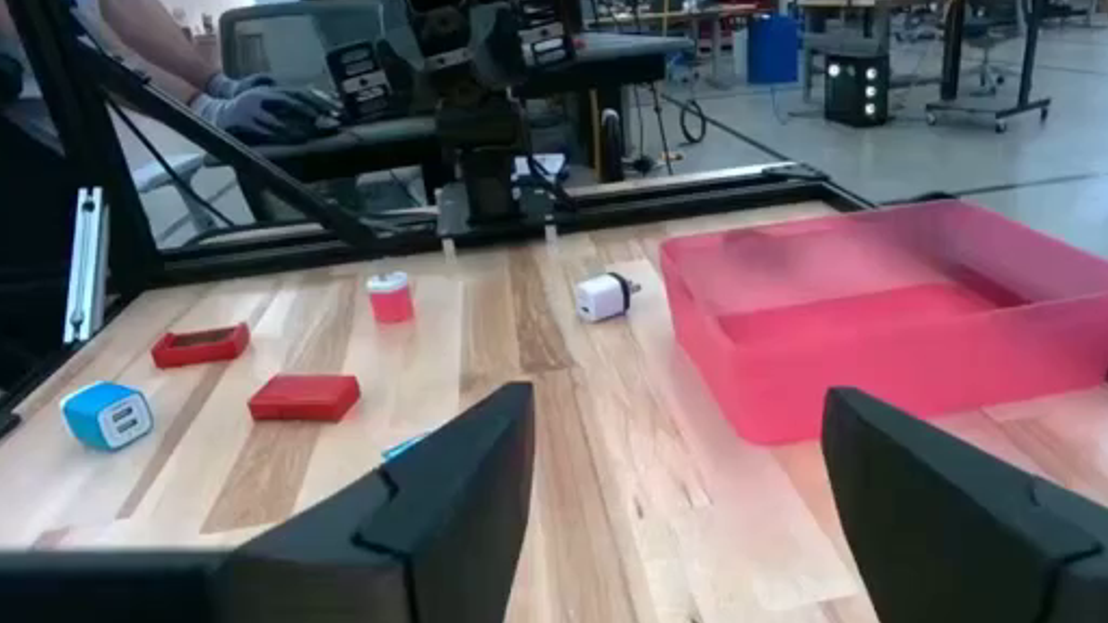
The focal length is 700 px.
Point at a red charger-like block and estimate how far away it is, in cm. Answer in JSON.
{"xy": [299, 396], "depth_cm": 45.9}
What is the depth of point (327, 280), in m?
0.69
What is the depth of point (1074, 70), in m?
5.24
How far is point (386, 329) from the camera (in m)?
0.58
